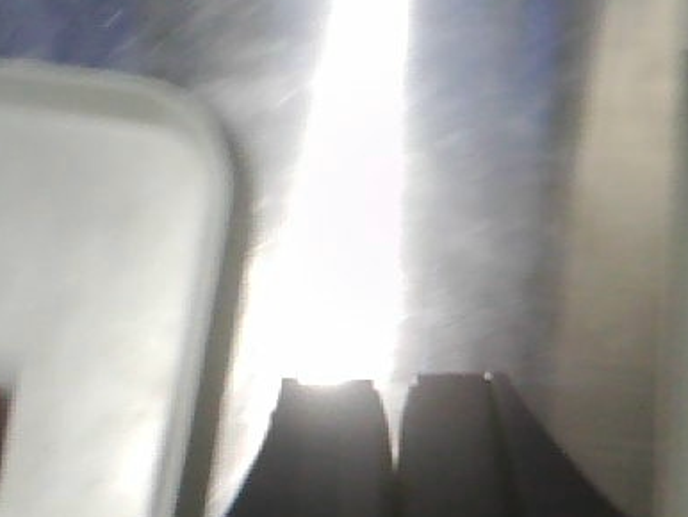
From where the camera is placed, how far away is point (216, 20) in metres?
0.28

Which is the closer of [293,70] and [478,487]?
[478,487]

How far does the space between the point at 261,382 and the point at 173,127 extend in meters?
0.08

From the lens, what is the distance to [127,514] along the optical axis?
26.3 centimetres

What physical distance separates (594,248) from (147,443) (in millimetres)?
142

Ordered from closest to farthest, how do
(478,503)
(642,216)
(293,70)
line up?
(478,503) → (642,216) → (293,70)

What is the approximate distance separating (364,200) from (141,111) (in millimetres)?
72

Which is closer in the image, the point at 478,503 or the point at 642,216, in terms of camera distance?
the point at 478,503

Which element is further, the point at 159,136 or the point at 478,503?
the point at 159,136

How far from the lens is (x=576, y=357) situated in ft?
0.83

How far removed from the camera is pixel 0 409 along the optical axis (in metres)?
0.27

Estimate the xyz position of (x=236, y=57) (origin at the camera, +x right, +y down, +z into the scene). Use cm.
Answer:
(-3.4, -6.4, 28.0)

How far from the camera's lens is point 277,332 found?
0.866 feet

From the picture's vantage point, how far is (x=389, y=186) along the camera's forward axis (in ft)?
0.88

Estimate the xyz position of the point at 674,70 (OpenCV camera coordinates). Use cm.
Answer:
(10.1, -5.8, 26.3)

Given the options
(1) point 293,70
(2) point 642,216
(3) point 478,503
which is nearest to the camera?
(3) point 478,503

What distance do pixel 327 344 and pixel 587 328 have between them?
76 millimetres

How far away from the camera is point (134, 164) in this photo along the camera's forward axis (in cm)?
27.3

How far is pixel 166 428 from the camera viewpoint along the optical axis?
0.26m

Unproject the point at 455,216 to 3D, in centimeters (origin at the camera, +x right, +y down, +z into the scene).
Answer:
(3.4, -1.3, 26.3)

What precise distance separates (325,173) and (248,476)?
18.3 centimetres

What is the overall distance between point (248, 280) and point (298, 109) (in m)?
0.06

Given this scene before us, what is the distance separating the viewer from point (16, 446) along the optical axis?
0.27 meters
